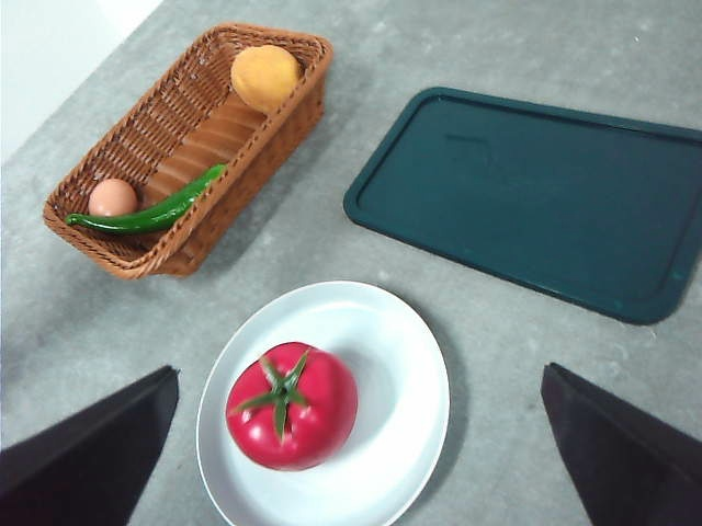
To set a cup down right next to the dark tray near (574, 205), which side of the image should it go on, right or left?
A) left
B) right
B

Gripper's leading side when heading for the tomato near (293, 402), camera view: left or right?
A) left
B) right
A

To bring the dark tray near (574, 205) to the middle of the view, should the image content be dragged right or left?
A) right
B) left
B

